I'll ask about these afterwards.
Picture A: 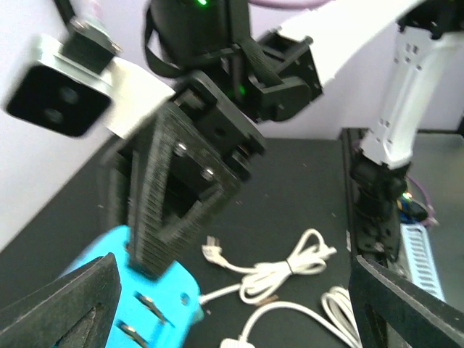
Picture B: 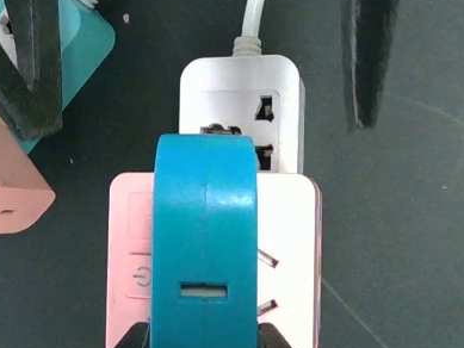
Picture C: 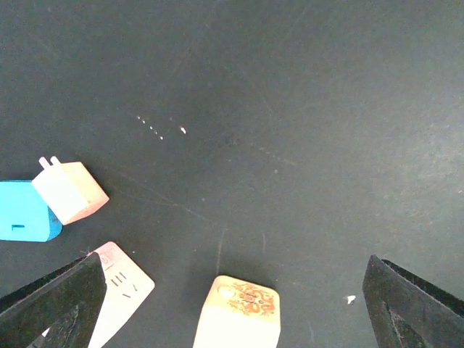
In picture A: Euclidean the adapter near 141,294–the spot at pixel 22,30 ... 80 cm
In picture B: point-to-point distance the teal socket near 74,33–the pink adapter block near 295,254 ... 15 cm
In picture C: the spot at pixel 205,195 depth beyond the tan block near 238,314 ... 5 cm
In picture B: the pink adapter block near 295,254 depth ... 12 cm
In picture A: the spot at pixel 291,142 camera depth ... 79 cm
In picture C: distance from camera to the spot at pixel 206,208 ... 25 cm
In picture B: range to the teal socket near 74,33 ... 21 cm
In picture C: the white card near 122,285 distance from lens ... 23 cm
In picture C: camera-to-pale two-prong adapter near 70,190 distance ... 22 cm
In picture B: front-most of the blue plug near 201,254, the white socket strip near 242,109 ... The blue plug
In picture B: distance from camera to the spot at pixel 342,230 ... 21 cm
